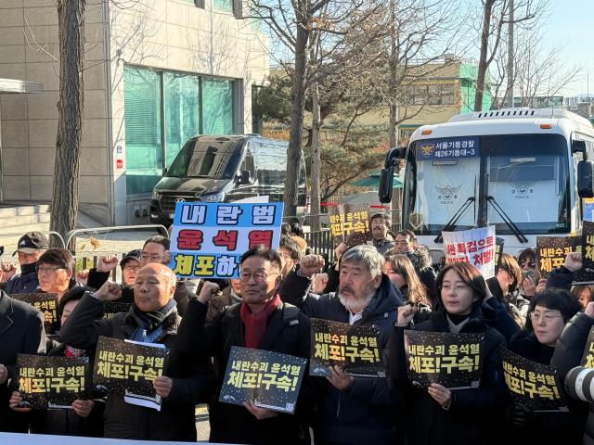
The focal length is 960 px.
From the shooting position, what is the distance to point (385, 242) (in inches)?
465

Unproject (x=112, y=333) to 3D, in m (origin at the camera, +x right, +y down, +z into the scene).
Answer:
(-1.08, 0.65, 5.68)

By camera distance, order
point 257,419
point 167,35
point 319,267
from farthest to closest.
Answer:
point 167,35
point 319,267
point 257,419

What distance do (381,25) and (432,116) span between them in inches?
1742

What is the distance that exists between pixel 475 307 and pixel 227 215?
2456 millimetres

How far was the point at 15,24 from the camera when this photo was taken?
86.2 ft

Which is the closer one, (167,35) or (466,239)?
(466,239)

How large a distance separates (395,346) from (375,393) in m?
0.29

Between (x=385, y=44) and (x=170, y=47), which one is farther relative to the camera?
(x=170, y=47)

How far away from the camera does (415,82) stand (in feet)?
95.6

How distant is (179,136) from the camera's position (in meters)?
30.9

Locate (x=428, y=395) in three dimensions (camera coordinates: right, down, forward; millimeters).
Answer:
(727, 958, 5340)

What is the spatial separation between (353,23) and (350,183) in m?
21.1

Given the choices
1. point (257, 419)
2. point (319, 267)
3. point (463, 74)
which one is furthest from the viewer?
point (463, 74)

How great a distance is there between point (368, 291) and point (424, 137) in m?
8.80

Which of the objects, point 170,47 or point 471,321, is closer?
point 471,321

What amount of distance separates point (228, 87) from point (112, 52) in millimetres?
7863

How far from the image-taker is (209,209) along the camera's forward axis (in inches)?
293

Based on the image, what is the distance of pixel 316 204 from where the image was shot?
2531cm

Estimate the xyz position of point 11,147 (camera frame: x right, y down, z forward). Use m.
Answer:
(-8.04, -2.10, 27.17)

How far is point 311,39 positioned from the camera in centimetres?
2086

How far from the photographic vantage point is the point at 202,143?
25219mm

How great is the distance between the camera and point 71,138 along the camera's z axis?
1221 cm
